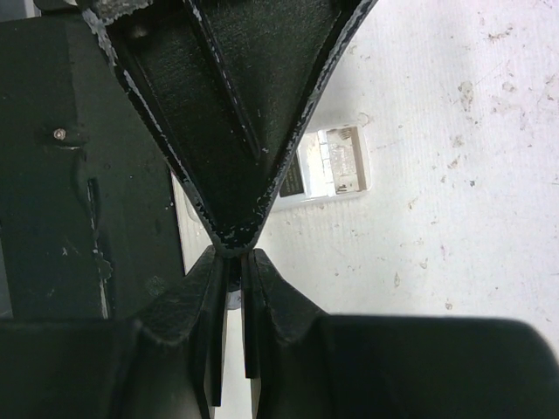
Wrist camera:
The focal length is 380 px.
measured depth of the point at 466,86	29.5 cm
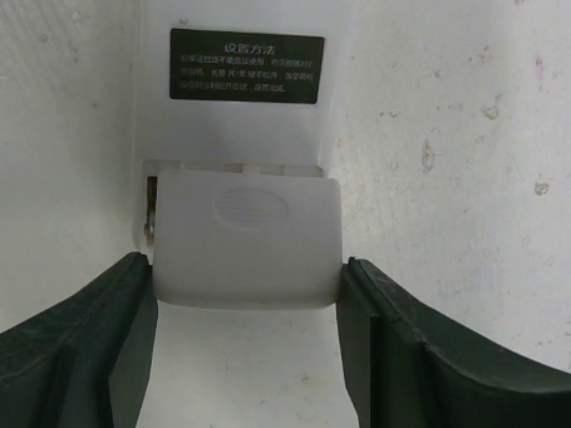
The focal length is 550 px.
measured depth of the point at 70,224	16.2 cm
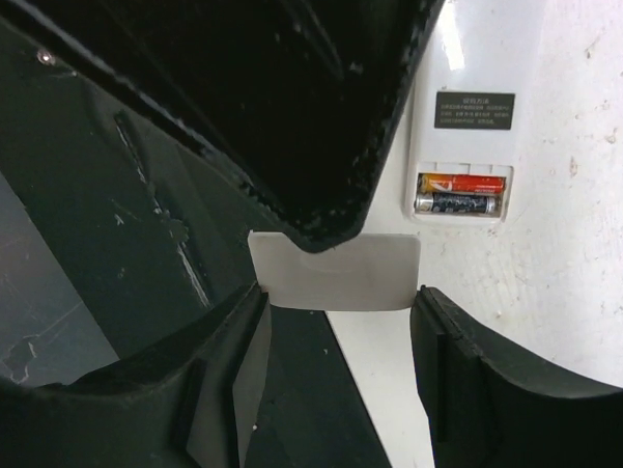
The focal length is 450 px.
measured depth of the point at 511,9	19.1 cm
